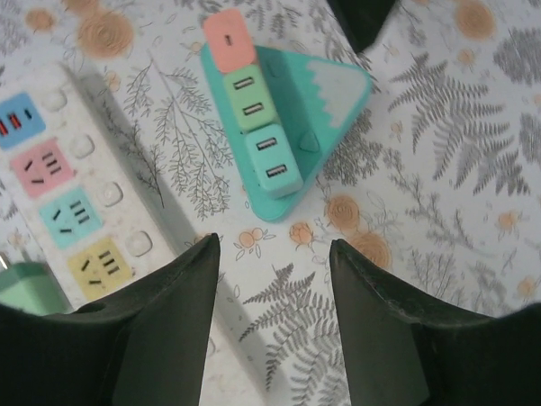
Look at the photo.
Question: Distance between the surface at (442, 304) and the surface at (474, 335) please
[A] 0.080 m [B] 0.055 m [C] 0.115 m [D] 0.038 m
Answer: [D]

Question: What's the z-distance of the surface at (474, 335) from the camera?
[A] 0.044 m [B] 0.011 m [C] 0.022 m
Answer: [A]

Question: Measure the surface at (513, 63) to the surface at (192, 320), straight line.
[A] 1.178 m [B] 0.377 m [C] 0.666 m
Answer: [B]

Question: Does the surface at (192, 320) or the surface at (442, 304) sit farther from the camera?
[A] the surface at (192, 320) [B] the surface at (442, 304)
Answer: [A]

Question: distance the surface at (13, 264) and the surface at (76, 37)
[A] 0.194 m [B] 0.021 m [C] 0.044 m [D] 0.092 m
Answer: [A]

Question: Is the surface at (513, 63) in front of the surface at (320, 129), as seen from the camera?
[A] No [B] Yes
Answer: [A]

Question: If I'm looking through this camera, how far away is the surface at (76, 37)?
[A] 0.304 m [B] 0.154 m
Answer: [A]

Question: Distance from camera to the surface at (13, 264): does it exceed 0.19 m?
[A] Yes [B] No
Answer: [A]

